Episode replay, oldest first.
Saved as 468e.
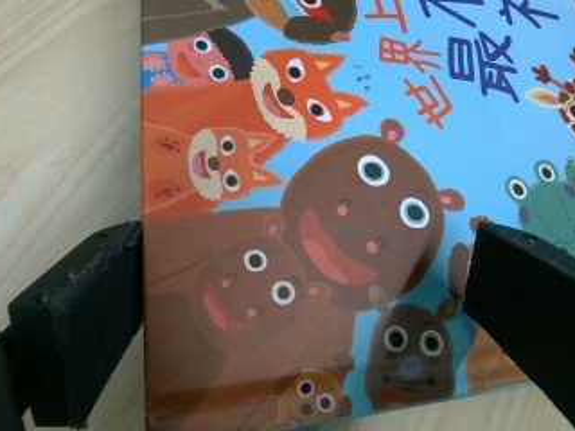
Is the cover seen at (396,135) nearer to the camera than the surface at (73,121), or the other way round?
The cover seen at (396,135).

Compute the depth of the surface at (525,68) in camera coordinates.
133 millimetres.

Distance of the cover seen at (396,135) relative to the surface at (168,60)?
61 millimetres.

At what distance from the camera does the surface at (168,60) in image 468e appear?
92 millimetres.

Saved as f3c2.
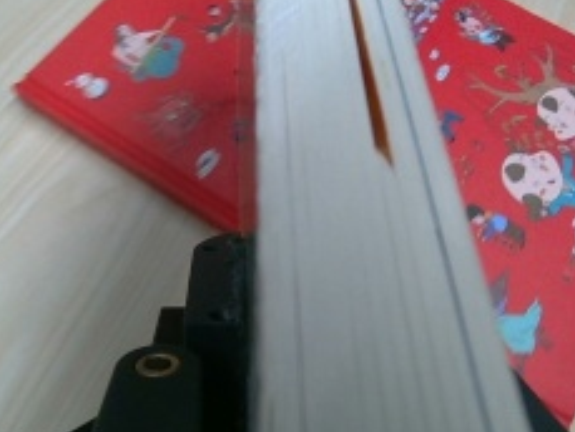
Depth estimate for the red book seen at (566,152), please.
242 millimetres.

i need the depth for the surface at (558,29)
271 millimetres.

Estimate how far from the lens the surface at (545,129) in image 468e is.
127 millimetres.

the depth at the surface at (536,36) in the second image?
267 millimetres.

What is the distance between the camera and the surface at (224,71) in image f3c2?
232 millimetres.

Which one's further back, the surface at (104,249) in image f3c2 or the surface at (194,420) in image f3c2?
The surface at (104,249) in image f3c2.

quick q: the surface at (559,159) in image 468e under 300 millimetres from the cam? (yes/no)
Yes.

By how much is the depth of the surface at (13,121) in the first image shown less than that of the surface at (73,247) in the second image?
78 millimetres.

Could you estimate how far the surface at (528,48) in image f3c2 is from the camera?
263 millimetres.

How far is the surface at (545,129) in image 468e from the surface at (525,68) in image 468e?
23 millimetres.

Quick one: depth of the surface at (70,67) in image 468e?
135 millimetres.

